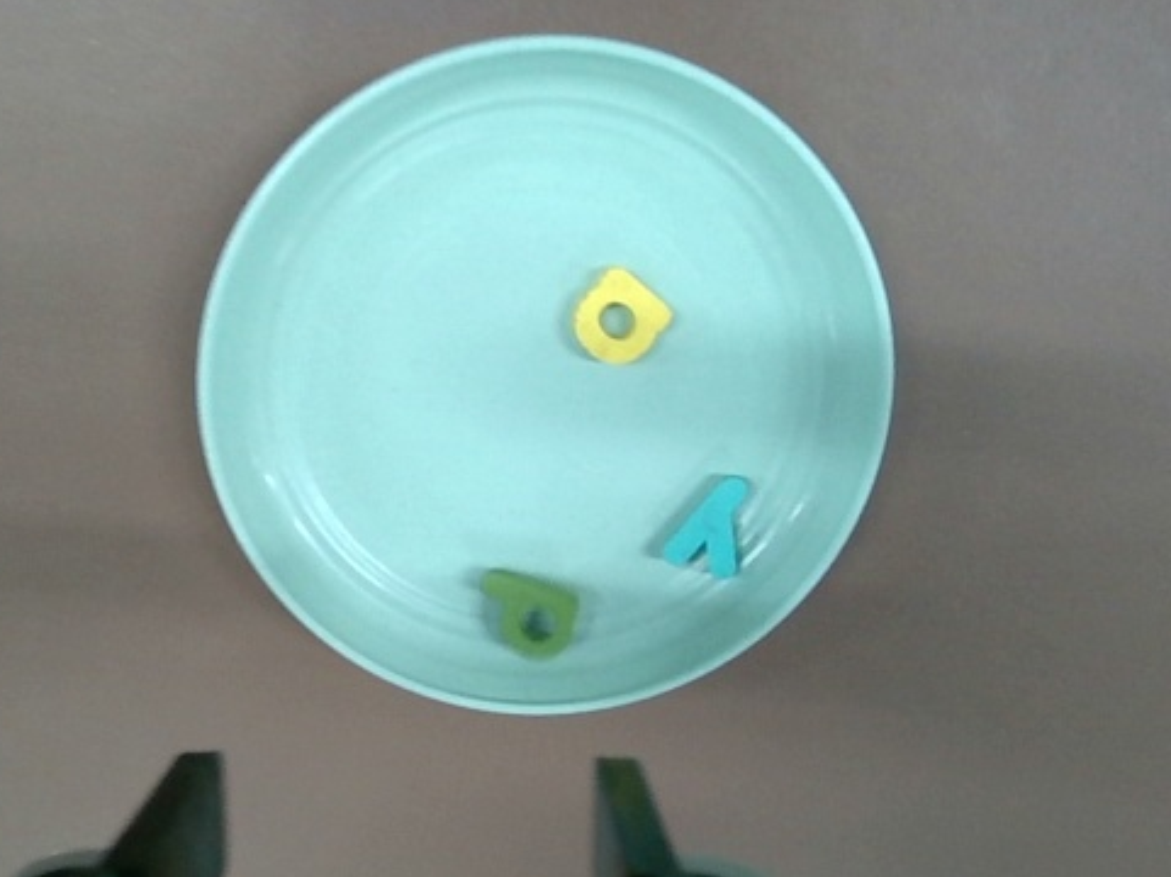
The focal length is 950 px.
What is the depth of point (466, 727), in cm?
32.9
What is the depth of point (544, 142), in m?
0.26
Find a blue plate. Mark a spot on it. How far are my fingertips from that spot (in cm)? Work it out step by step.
Where the fingertips would meet: at (413, 802), depth ≈ 16.4 cm
Blue plate: at (412, 429), depth ≈ 29.2 cm
Forward = object depth − fingertip depth = 29.2 − 16.4 = 12.8 cm
Right of the fingertips ≈ -0.9 cm
Down from the fingertips ≈ -6.9 cm
Straight-line distance = √(forward² + right² + down²) = √(12.8² + (-0.9)² + (-6.9)²) = 14.6 cm
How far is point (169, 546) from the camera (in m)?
0.31
